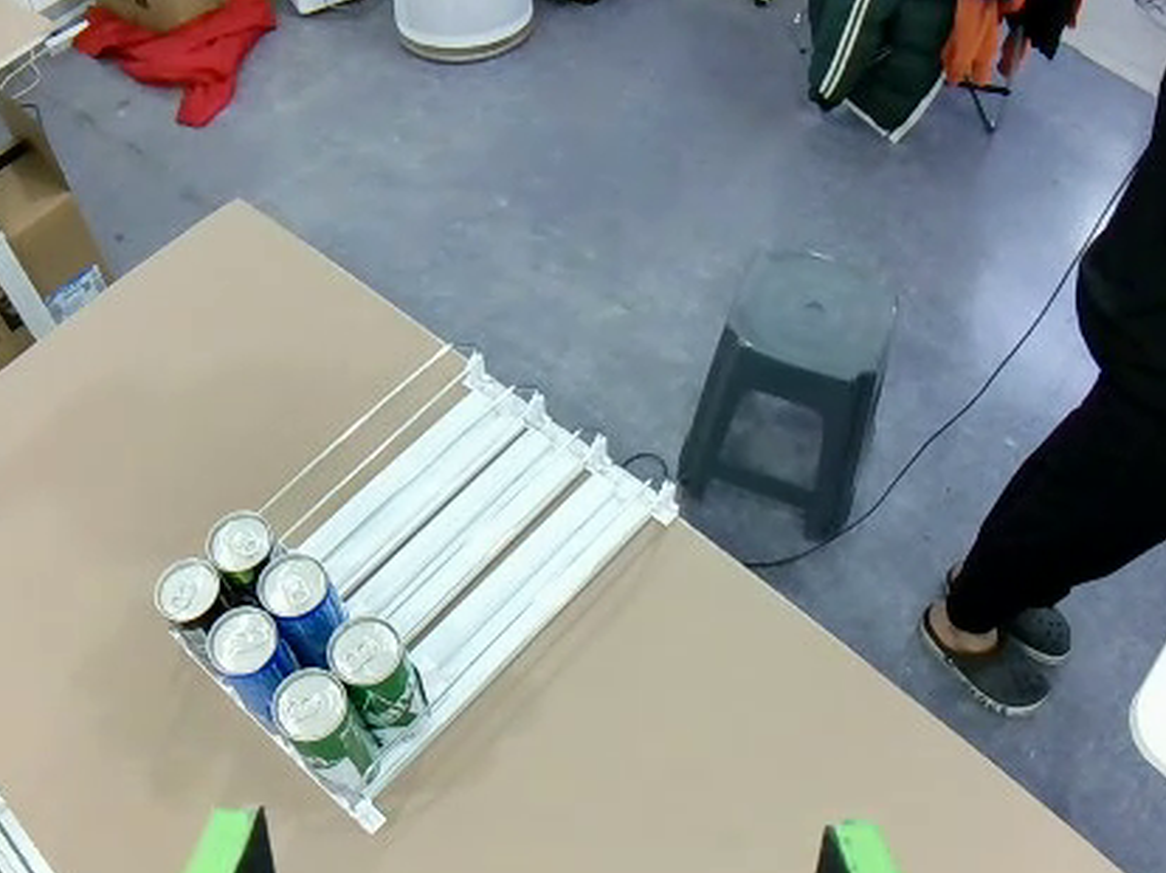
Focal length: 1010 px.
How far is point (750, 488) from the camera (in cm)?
184.8
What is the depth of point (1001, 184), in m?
2.310
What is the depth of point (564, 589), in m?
0.843
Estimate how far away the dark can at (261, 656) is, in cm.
71.3
